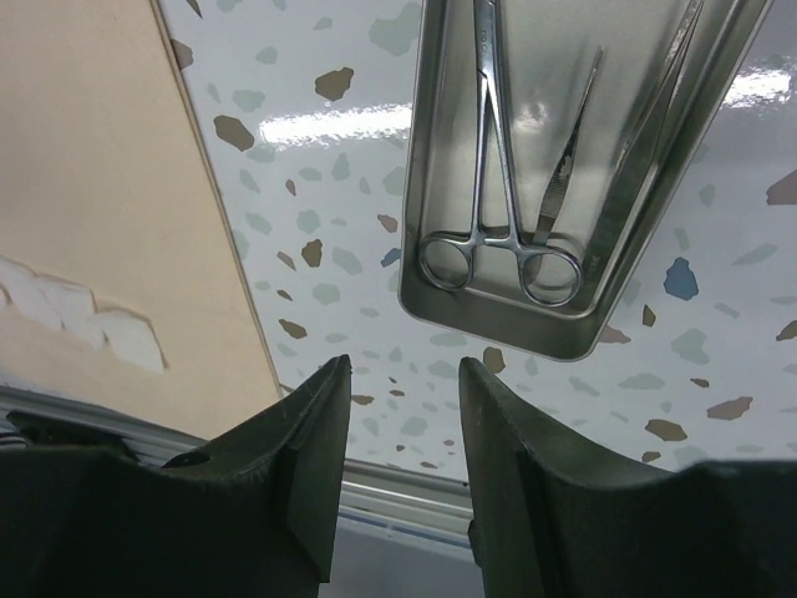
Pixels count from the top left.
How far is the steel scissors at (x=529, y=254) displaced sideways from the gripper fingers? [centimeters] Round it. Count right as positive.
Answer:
5
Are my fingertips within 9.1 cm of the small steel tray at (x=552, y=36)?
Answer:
no
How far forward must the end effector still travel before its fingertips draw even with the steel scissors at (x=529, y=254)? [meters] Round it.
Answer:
0.07
